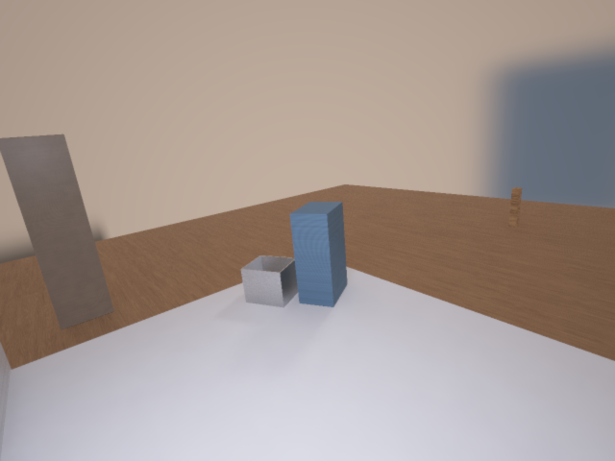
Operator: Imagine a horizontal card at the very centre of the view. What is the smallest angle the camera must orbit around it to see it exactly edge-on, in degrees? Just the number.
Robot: 16
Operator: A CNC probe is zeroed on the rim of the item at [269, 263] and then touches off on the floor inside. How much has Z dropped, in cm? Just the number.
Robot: 9
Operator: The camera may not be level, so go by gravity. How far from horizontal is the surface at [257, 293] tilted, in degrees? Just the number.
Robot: 90
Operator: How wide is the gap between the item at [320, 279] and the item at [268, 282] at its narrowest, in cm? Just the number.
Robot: 3
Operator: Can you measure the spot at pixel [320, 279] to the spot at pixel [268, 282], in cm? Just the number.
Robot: 13
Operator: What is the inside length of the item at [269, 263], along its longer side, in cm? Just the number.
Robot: 11
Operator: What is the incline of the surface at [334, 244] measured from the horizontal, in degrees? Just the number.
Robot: 90
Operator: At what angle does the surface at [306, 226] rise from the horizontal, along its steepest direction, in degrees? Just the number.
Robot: 90
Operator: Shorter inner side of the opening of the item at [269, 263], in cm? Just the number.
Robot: 10
